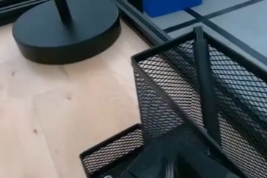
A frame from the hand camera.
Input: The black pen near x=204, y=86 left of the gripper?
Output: No.
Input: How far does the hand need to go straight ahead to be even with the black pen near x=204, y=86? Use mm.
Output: 47 mm.
